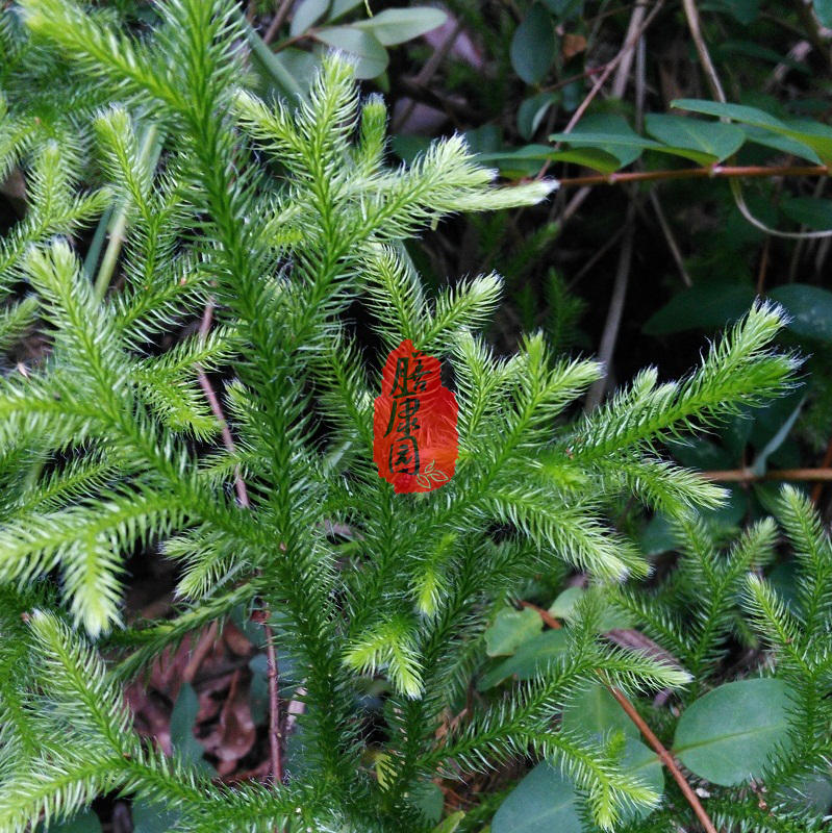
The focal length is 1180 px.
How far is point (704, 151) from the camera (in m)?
0.398
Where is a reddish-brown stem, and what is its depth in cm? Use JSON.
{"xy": [220, 411], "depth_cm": 37.1}
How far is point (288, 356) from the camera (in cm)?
27.4
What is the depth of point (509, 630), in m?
0.367
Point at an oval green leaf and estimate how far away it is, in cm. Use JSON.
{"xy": [734, 731], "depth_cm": 33.1}
